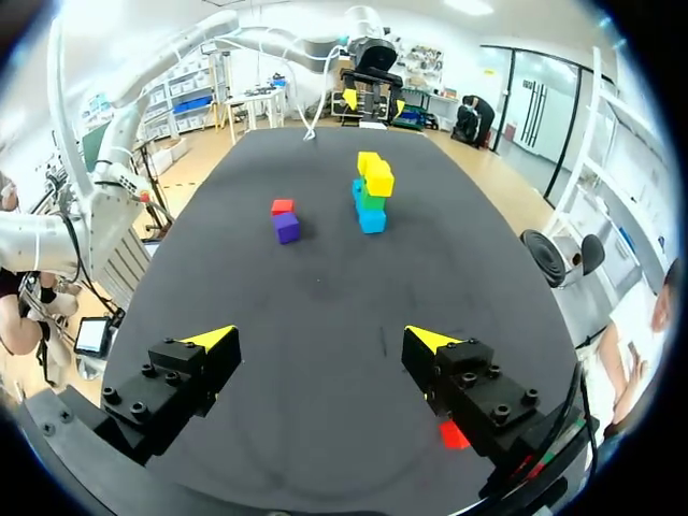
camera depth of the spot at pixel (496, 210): 41.1 cm
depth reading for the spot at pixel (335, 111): 341.4 cm
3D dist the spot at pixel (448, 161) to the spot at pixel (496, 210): 24.2 cm
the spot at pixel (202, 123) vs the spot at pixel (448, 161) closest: the spot at pixel (448, 161)
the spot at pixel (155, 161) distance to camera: 208.3 cm
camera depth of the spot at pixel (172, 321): 21.9 cm
